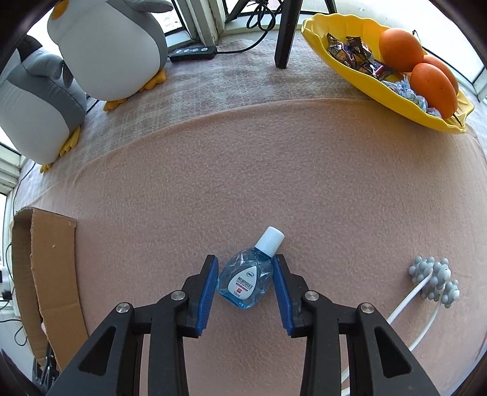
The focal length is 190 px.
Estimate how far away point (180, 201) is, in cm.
14.2
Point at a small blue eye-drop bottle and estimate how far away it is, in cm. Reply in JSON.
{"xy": [246, 277], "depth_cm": 10.7}
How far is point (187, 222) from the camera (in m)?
0.138
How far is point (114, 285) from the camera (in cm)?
13.6
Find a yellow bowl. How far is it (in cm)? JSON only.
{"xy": [367, 86], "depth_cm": 10.2}
